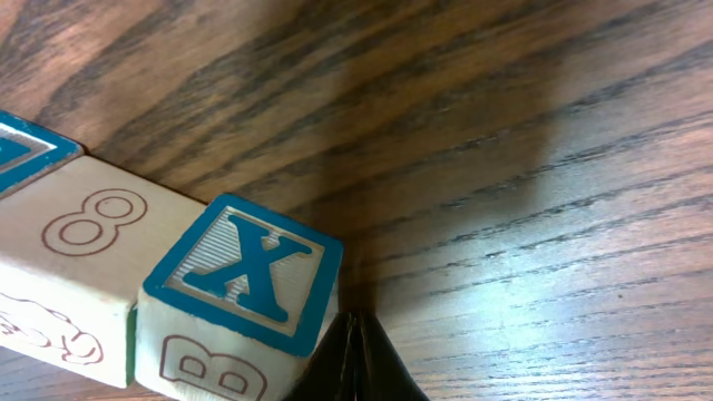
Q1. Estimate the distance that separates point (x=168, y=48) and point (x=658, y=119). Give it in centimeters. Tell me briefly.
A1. I'd say 8 centimeters.

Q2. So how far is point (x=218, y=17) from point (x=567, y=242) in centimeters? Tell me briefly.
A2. About 8 centimeters, straight-line.

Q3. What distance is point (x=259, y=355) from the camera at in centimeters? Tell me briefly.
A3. Roughly 6 centimeters from the viewpoint.

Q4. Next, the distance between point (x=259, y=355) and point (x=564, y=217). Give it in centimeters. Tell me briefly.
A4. Roughly 6 centimeters.

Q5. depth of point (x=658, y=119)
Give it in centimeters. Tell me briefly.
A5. That's 6 centimeters.

